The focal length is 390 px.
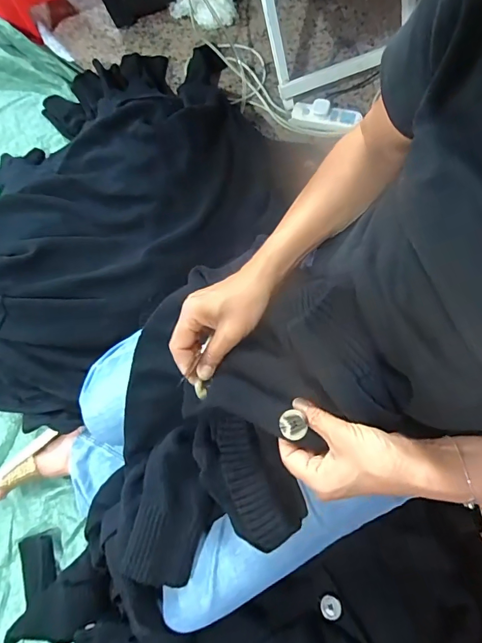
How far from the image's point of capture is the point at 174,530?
48.4 centimetres

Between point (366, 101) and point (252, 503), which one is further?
point (366, 101)

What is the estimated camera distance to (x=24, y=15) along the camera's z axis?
3.070 feet

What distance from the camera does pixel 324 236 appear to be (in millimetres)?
402

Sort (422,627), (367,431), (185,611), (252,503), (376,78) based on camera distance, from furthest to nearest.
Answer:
(376,78) → (422,627) → (185,611) → (252,503) → (367,431)

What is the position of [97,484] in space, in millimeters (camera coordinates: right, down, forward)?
(-242, 269, 732)

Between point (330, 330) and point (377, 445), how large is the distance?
0.340 feet

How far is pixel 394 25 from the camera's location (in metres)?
0.868

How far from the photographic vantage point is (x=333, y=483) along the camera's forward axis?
0.350m

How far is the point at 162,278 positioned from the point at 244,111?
46.1 centimetres

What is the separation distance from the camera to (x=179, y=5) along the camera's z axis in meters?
0.896

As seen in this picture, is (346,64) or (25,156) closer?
(346,64)

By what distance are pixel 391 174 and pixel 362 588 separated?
1.825 ft

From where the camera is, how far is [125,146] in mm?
750

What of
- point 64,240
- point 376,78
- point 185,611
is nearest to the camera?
point 185,611

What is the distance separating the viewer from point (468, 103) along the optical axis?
0.212m

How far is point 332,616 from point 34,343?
0.624 meters

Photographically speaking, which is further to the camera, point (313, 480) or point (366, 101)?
point (366, 101)

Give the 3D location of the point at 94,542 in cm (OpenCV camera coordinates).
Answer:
(-21.2, 31.8, 64.7)

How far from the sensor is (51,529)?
82.0 centimetres

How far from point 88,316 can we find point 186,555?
44.0 cm

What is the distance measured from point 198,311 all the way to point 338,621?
1.515 ft

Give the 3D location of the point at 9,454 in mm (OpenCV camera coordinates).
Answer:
(-451, 250, 844)
